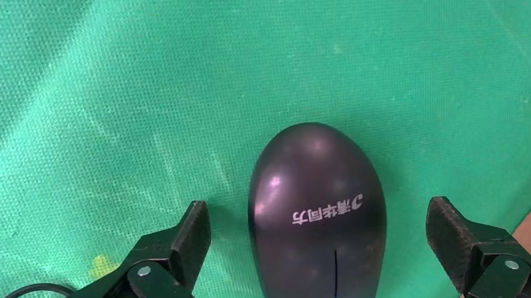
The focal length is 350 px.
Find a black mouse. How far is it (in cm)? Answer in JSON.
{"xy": [315, 205], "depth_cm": 13.1}
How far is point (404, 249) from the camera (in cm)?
19.2
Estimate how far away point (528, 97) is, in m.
0.188
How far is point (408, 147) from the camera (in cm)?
17.2
